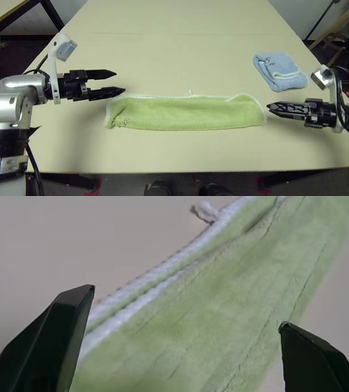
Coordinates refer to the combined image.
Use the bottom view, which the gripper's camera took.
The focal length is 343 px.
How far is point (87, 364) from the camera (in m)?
0.207
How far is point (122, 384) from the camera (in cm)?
20.9
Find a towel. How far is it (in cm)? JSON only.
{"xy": [221, 320], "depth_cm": 25.8}
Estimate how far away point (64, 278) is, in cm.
23.0
